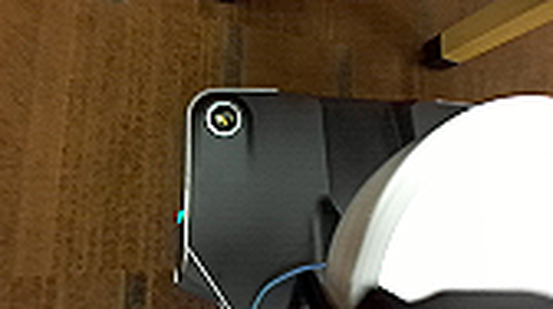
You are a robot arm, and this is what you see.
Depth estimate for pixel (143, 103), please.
703mm

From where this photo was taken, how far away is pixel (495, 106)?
136mm

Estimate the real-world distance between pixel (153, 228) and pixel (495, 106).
697mm

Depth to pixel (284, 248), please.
448mm

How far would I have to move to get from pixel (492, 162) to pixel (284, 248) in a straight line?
344mm

